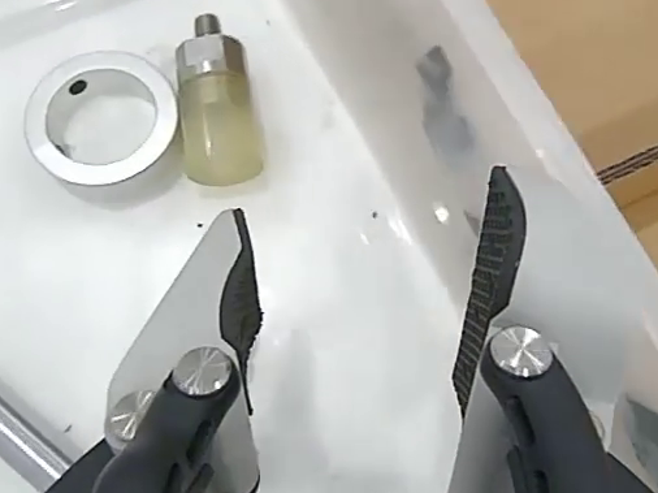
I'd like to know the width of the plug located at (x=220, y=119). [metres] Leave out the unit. 0.022
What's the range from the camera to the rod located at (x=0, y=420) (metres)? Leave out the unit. 0.179
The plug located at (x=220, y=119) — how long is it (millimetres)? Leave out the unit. 60
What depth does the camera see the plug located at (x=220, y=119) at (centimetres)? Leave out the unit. 20.2
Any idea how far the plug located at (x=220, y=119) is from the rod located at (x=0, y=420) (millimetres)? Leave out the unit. 107
